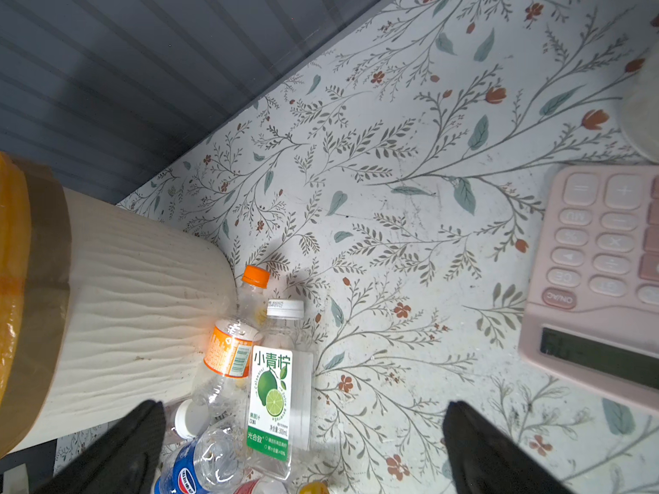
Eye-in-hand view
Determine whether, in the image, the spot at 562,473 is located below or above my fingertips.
Below
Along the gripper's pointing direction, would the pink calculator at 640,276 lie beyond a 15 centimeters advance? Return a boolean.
False
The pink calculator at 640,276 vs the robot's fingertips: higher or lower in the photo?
Higher
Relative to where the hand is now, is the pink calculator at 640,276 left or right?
Right
